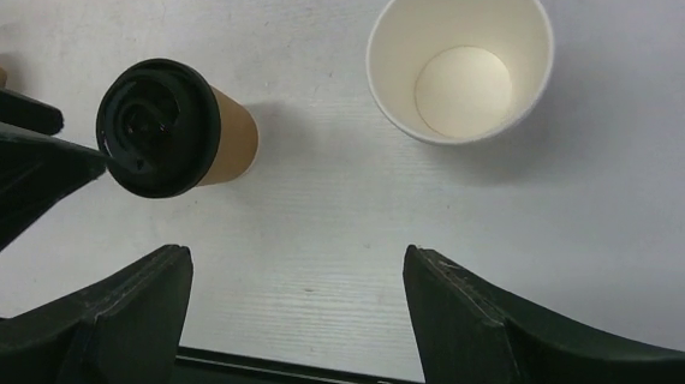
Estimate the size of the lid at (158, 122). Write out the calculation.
Actual size ~ 8.7 cm
Opposite edges: (158, 59), (158, 197)
Apparent size = 197 - 59 = 138 px
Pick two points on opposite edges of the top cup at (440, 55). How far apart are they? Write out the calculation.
Actual size ~ 8.5 cm
Opposite edges: (367, 55), (553, 55)
Apparent size = 553 - 367 = 186 px
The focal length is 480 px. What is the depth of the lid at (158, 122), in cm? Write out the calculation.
Depth = focal length * actual size / apparent size = 480 * 8.7 / 138 = 30.3 cm
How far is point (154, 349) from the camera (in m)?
0.113
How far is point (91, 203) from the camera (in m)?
0.441
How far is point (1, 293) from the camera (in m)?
0.481
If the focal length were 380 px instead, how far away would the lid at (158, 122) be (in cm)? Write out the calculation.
Depth = focal length * actual size / apparent size = 380 * 8.7 / 138 = 24.0 cm
